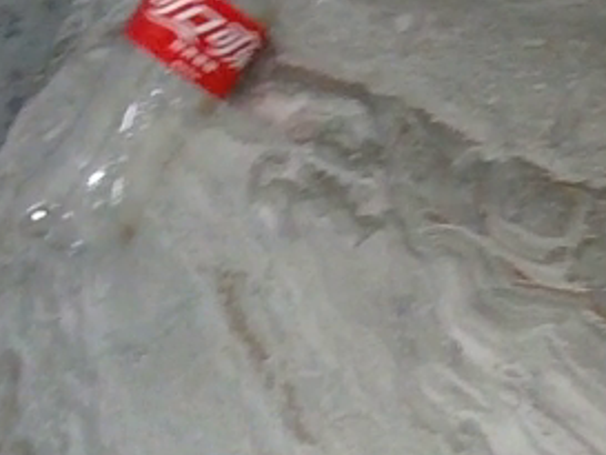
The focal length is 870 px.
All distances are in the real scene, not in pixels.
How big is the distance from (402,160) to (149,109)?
0.219m

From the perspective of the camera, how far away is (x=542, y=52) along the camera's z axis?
35.7 centimetres

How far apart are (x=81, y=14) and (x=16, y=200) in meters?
0.150

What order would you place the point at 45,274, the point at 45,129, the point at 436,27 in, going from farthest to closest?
the point at 45,129, the point at 45,274, the point at 436,27

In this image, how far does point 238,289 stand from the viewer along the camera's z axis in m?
0.435

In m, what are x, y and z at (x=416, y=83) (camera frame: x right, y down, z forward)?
(0.053, -0.067, 0.404)

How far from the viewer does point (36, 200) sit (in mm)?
618

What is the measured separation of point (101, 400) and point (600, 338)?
0.943 ft

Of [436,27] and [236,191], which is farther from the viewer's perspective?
[236,191]

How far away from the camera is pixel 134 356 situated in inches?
18.64

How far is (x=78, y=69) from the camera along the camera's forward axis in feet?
2.140

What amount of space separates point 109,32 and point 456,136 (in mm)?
346

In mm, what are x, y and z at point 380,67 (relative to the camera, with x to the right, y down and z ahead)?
(39, -77, 426)

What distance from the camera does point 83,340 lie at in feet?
1.685

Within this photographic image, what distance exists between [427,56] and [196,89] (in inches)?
6.66

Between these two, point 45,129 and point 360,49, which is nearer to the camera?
point 360,49

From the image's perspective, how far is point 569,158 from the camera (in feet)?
1.069

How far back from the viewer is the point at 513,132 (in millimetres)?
351

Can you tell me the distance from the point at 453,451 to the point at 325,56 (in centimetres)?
23.0

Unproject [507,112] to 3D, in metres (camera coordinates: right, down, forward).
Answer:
(0.085, -0.048, 0.358)

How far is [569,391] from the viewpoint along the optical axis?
28.7 cm

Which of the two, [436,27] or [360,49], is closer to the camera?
[436,27]

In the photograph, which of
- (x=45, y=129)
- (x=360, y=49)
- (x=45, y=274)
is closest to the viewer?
(x=360, y=49)
